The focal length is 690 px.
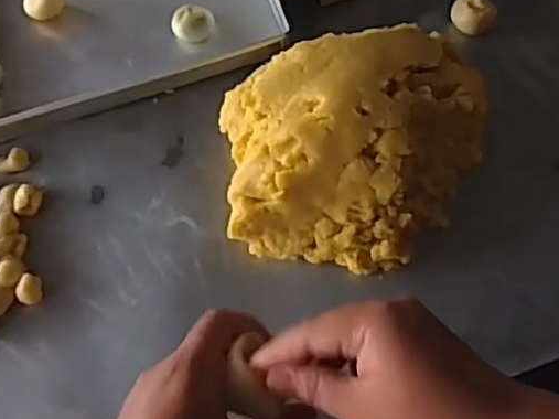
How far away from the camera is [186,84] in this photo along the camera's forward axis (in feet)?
2.088

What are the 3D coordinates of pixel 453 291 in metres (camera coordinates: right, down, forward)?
(0.135, 0.061, 0.537)

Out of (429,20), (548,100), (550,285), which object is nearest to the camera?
(550,285)

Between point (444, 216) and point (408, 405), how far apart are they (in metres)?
0.220

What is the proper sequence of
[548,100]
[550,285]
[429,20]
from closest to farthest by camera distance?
[550,285] → [548,100] → [429,20]

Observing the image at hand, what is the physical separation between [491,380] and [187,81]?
389 millimetres

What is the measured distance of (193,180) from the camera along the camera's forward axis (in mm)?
602

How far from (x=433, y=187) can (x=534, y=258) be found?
0.095 metres

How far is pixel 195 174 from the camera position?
604mm

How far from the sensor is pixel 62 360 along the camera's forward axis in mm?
549

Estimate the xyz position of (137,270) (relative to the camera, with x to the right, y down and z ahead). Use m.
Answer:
(-0.110, 0.045, 0.576)

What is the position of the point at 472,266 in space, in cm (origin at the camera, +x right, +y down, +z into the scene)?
(15.2, 4.3, 54.3)

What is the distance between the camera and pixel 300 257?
1.804 ft

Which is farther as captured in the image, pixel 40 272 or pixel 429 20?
pixel 429 20

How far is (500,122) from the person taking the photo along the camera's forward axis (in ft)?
1.861

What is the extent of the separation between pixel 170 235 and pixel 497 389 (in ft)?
1.010

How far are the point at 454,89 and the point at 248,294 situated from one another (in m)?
0.231

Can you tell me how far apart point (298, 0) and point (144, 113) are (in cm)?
18.0

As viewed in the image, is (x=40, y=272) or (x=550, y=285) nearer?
(x=550, y=285)

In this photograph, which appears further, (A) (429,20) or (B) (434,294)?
(A) (429,20)

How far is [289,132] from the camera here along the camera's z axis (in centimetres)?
50.5

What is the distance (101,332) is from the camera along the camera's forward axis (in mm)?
556

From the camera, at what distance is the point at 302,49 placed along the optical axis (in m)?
0.542
